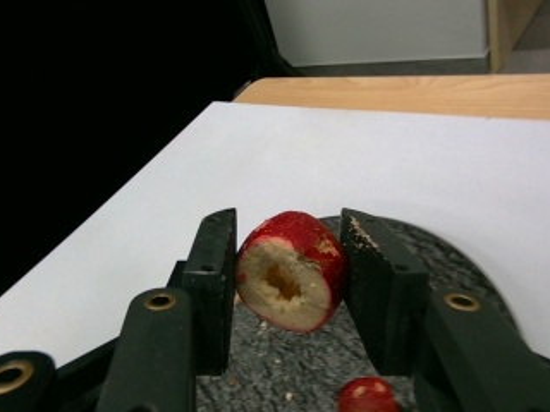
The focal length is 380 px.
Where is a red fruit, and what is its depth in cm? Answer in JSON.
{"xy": [365, 395], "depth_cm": 18.0}
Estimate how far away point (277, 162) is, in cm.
40.7
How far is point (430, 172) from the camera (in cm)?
30.3
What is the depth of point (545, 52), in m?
1.10
